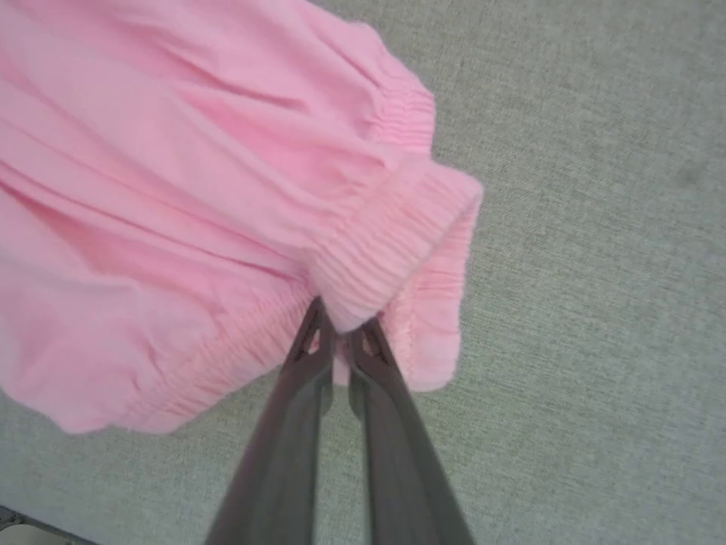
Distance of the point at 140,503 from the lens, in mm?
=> 133
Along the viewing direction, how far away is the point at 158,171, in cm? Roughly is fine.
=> 11
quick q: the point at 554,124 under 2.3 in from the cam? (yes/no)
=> no
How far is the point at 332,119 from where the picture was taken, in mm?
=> 112
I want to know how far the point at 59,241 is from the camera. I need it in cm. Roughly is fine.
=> 11
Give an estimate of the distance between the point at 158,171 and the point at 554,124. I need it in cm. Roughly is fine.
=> 13
